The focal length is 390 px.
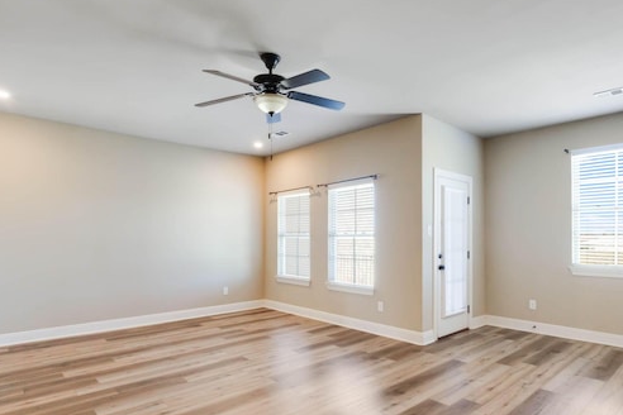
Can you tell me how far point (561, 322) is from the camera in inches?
185

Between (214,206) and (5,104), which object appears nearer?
(5,104)

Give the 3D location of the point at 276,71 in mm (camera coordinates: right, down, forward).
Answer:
(-299, -1207, 3562)

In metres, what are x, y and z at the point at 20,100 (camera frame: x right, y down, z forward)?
(-3.15, -1.15, 4.53)

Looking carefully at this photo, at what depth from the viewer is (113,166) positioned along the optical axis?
5.69 metres

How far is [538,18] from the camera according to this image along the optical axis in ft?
8.43

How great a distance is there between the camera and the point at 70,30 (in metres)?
2.99

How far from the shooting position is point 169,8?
2.66 meters

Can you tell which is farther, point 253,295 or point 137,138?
point 253,295

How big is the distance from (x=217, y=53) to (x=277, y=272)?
14.2ft

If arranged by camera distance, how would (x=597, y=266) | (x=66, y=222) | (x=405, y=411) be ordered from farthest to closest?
(x=66, y=222), (x=597, y=266), (x=405, y=411)

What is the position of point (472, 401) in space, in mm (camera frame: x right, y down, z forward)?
(1274, 1533, 2864)

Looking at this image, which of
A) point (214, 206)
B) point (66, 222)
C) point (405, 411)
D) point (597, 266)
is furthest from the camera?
point (214, 206)

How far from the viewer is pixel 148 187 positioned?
19.6 feet

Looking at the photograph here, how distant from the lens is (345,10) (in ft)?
8.60

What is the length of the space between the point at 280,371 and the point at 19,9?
3.40 meters

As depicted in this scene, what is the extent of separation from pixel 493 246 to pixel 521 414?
3237 millimetres

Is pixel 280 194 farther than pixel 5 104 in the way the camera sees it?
Yes

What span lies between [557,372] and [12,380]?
506 centimetres

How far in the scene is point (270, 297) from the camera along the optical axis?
22.9 feet

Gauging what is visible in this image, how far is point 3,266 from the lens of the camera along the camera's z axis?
4.84 meters

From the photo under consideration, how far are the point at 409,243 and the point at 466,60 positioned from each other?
2247 mm

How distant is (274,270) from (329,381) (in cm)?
368
